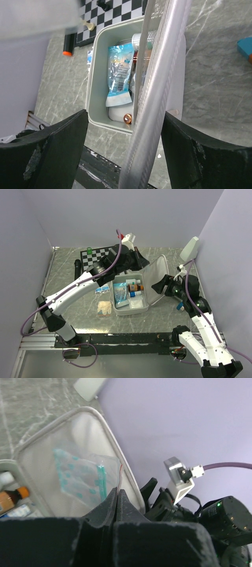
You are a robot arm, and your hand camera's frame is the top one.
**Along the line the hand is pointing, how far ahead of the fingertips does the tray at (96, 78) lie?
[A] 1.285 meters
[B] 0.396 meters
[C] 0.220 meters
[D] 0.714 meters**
[C] 0.220 meters

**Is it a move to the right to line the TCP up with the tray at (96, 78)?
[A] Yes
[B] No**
[B] No

